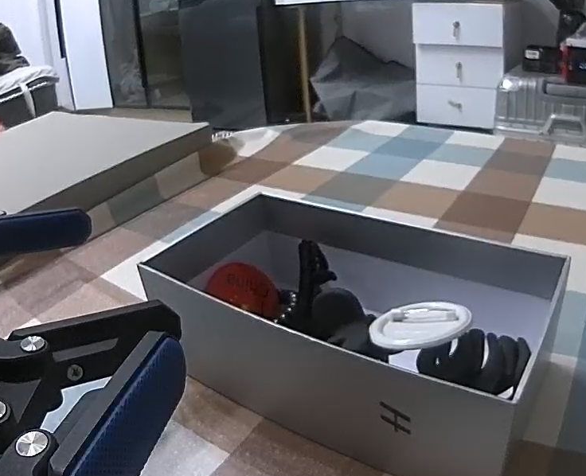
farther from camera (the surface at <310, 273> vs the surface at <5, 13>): surface at <5, 13>
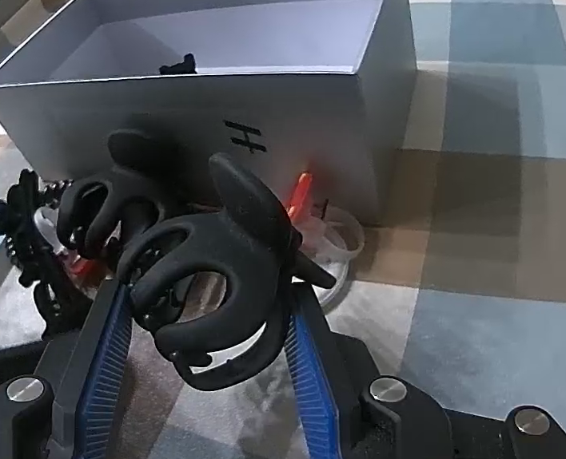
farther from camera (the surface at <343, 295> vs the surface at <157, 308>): surface at <343, 295>
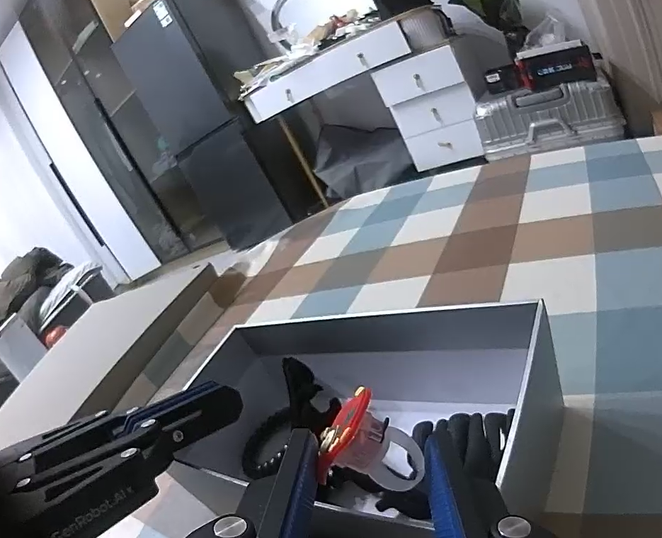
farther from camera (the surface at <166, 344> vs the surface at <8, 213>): surface at <8, 213>
